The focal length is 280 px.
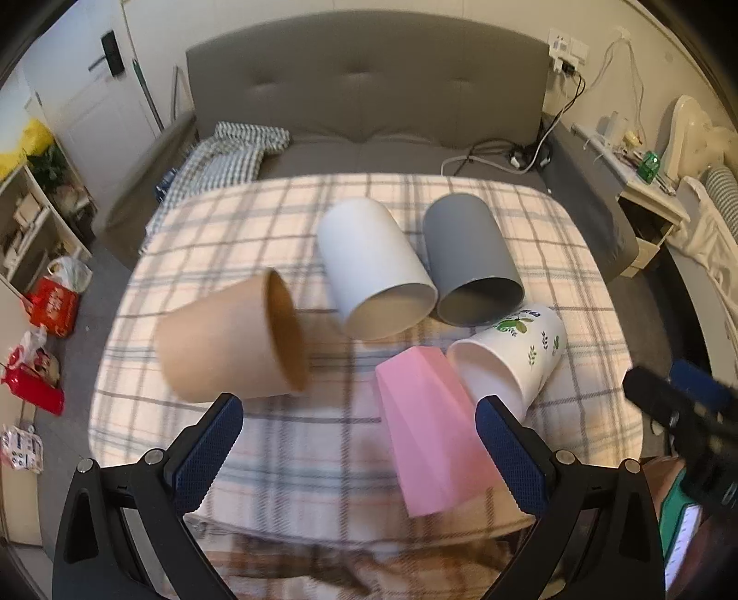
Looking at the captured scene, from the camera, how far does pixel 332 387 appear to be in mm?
213

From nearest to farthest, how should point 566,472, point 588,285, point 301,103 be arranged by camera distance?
point 566,472, point 588,285, point 301,103

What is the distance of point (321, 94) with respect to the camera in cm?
66.2

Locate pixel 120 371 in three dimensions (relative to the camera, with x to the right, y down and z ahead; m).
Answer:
(-0.253, 0.059, 0.219)

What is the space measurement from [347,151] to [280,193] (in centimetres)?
52.9

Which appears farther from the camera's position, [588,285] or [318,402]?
[588,285]

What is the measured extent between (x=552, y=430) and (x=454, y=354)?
0.122 metres

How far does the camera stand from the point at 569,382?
0.200 metres

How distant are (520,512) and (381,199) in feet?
1.141

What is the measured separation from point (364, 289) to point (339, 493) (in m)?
0.143

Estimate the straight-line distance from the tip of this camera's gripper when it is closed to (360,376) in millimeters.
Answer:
87

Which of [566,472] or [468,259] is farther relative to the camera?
[468,259]

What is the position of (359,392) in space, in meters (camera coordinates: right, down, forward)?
(0.001, 0.058, 0.210)

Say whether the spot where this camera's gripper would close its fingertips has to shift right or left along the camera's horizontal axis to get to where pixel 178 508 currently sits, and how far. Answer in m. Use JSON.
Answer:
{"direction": "left", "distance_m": 0.049}

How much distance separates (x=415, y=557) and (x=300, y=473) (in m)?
0.106

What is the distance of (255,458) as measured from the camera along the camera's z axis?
0.607ft

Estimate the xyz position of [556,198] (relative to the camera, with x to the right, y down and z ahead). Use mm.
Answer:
(579, -343, 626)

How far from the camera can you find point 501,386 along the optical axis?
161 mm

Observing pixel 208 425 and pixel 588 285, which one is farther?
pixel 588 285

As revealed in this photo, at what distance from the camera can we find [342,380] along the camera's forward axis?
21.5cm

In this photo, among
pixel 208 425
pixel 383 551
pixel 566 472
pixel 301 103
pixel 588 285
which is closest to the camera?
pixel 566 472

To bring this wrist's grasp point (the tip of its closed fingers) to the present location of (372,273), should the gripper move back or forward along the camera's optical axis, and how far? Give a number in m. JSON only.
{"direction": "forward", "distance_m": 0.050}

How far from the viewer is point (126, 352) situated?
0.754 ft

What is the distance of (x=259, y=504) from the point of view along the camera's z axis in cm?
16.7

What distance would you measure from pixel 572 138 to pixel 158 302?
1084 millimetres

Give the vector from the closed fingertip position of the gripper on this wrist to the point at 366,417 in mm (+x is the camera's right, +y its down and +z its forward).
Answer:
(6, 40, 70)

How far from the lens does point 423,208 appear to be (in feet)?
1.013
